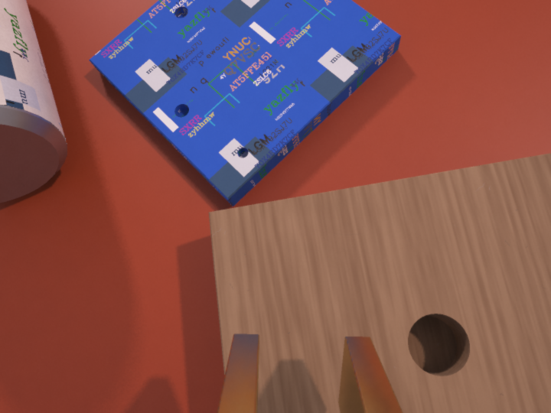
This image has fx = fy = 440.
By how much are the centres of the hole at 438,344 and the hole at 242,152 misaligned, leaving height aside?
Roughly 4 inches.

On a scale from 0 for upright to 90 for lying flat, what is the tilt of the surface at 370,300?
Roughly 90°.

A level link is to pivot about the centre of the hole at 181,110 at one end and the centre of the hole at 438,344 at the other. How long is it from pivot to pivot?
Roughly 5 inches.

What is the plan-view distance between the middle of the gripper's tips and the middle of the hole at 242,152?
Roughly 3 inches.

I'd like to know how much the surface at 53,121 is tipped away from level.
Roughly 85°.

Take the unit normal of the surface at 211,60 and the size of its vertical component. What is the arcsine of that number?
Roughly 90°.

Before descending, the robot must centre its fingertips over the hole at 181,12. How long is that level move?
Roughly 6 inches.

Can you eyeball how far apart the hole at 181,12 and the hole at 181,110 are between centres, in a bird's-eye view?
Roughly 2 inches.

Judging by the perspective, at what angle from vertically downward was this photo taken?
Roughly 18°.

